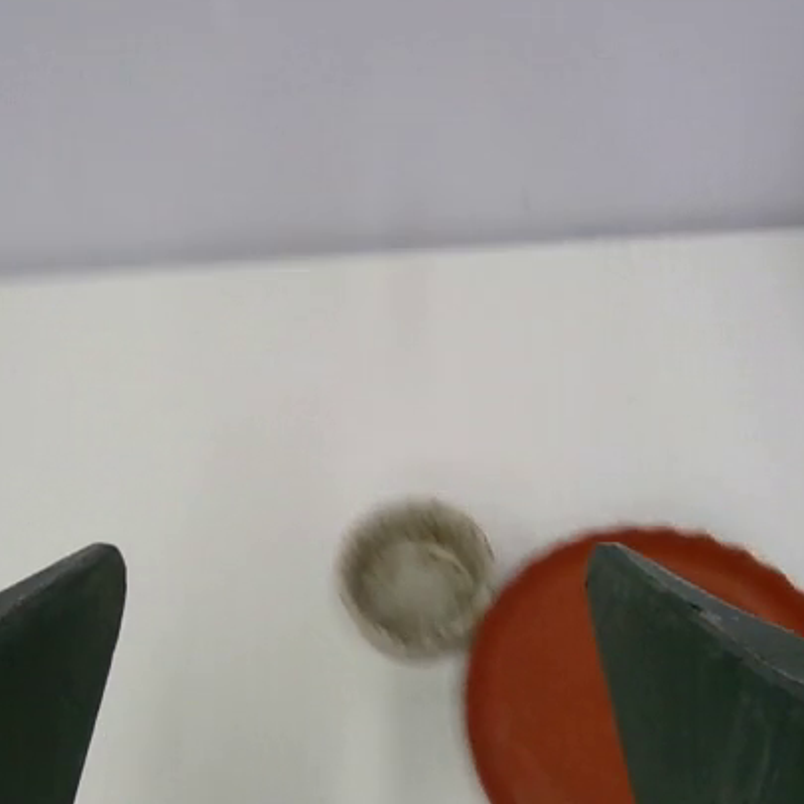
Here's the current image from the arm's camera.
Q1. Which image direction, right or left, takes a centred tool away from the plate located at (546, 753)?
A) left B) right
A1. A

Q2. To spot the plate located at (546, 753) near the beginning of an edge-to-edge sweep of the photo, should the sweep begin at the right or left edge?
A) right B) left
A2. A

